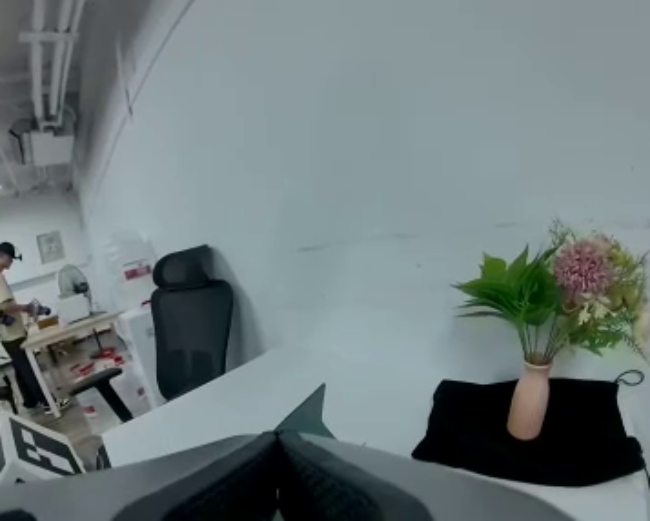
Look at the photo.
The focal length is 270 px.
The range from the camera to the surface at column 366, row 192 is 59.2 centimeters.
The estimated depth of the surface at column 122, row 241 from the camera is 138.2 centimeters.
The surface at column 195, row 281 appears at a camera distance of 100.0 centimeters.
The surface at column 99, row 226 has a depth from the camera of 256.5 centimeters.
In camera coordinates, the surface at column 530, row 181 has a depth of 40.2 centimeters.
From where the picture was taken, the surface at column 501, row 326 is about 45.8 centimeters away.
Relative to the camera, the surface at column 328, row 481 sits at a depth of 7.0 centimeters.
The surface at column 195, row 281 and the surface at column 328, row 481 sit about 106.0 centimeters from each other.
